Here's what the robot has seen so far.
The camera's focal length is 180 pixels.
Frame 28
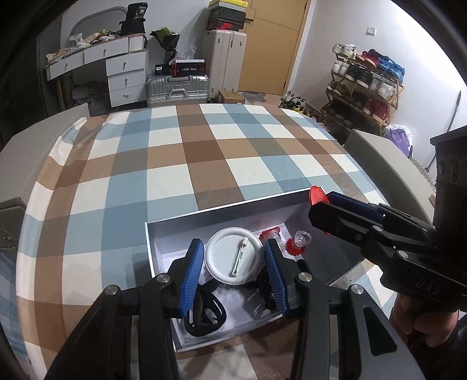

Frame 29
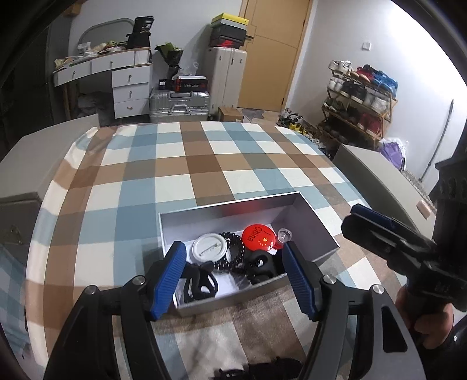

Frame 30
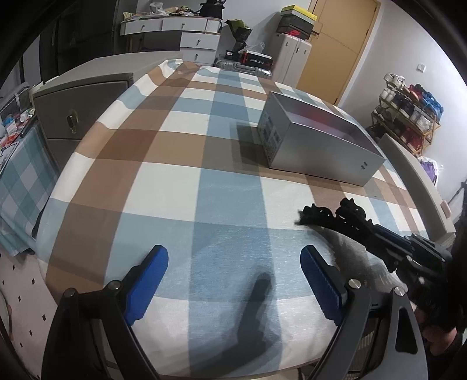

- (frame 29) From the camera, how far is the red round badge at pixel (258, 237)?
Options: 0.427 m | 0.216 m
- 0.216 m
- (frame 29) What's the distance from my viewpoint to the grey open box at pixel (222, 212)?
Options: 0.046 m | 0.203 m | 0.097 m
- 0.203 m
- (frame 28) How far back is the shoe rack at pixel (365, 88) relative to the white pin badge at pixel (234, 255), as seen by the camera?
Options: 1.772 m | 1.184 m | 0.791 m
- 0.791 m
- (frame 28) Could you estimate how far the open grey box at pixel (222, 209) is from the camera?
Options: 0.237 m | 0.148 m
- 0.148 m
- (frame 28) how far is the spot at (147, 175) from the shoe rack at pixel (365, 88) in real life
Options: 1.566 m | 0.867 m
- 1.566 m
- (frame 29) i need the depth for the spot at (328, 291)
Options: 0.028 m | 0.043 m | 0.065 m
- 0.065 m
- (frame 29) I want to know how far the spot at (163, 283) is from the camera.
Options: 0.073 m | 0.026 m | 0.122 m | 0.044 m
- 0.073 m
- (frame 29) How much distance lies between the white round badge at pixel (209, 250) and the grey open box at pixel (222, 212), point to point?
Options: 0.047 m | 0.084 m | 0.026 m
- 0.047 m
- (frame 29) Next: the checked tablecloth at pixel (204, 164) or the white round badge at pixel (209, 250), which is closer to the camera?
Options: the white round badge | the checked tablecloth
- the white round badge
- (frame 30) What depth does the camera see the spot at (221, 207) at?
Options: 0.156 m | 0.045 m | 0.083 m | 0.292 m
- 0.156 m
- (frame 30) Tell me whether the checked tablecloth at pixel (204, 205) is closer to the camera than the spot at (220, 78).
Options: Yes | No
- Yes
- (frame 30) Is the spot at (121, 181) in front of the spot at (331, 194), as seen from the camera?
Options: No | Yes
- Yes
